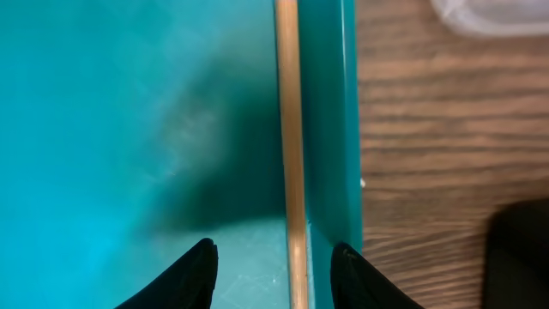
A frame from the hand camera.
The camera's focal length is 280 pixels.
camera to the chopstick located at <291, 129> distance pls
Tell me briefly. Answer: The z-distance from the camera to the chopstick located at <291, 129> is 10.1 centimetres.
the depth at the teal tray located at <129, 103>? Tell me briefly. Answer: Looking through the camera, the teal tray located at <129, 103> is about 9.8 centimetres away.
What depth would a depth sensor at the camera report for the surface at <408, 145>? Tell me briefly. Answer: The depth of the surface at <408, 145> is 11.0 centimetres.
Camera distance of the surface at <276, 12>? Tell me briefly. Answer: The surface at <276, 12> has a depth from the camera of 9.6 centimetres.
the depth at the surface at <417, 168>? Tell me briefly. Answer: The depth of the surface at <417, 168> is 11.2 centimetres.
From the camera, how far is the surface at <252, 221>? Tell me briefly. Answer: The depth of the surface at <252, 221> is 11.0 centimetres.
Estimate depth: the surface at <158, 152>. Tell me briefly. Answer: From the viewpoint of this photo, the surface at <158, 152> is 10.2 centimetres away.
